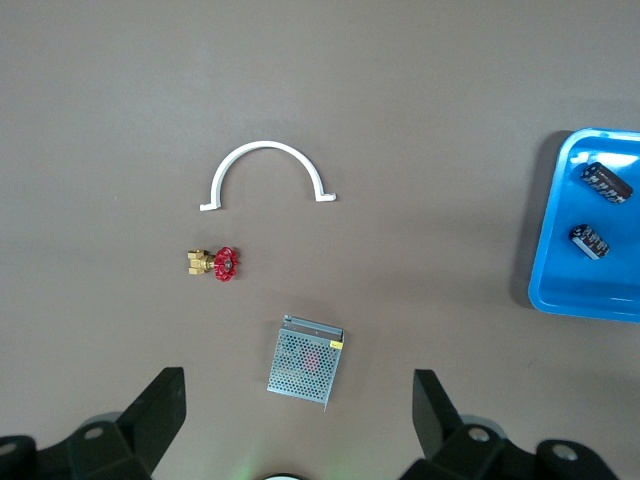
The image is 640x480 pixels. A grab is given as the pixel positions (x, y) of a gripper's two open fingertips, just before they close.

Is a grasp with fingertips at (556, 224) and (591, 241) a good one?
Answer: No

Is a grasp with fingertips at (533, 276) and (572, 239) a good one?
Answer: No

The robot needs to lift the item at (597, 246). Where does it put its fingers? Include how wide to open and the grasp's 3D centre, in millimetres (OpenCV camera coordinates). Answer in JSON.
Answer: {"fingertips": [[568, 252], [596, 228]], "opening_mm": 51, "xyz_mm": [380, -5, 563]}

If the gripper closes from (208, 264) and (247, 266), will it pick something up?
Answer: Yes

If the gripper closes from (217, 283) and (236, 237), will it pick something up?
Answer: Yes

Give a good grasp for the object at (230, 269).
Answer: [[209, 250], [246, 275]]

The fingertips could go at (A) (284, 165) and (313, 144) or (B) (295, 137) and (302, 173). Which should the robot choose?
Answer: A

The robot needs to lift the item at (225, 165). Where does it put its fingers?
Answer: [[261, 135], [263, 155]]

